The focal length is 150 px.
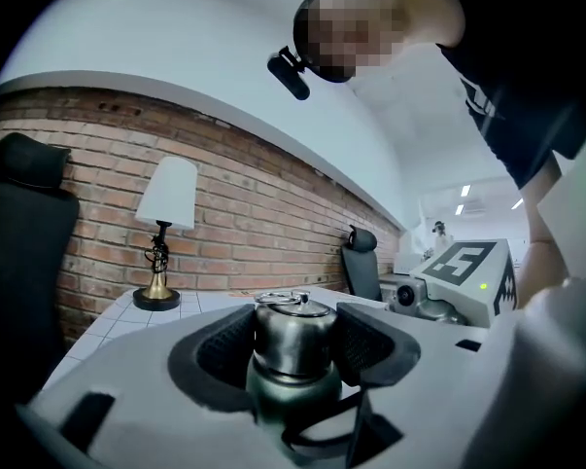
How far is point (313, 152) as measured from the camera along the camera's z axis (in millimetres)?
666

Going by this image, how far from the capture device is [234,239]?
549 millimetres

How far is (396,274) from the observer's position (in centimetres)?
141.8

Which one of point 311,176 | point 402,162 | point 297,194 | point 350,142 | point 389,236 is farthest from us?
point 402,162

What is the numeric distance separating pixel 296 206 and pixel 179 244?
552mm

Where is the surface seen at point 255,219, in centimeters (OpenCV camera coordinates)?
(-16.1, -6.4, 60.9)

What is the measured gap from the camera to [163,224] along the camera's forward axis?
0.997 ft

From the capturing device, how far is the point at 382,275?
1.293 m

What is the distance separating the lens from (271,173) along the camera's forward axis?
673 mm

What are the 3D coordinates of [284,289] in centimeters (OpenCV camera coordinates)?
(-4.2, 25.9, 66.2)

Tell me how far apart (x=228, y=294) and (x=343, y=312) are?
0.517 meters

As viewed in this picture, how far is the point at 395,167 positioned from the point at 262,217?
2.111 meters

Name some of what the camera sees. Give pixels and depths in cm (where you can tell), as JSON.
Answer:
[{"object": "brick wall", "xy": [267, 228], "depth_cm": 64.2}, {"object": "bottle", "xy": [293, 388]}, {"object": "lamp", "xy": [163, 225]}]

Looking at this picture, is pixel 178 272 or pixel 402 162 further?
pixel 402 162

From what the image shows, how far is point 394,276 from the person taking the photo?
4.113 ft

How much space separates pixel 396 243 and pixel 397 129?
1.862 meters

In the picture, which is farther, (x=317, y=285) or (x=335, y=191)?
(x=335, y=191)

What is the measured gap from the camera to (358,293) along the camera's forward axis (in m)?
0.781
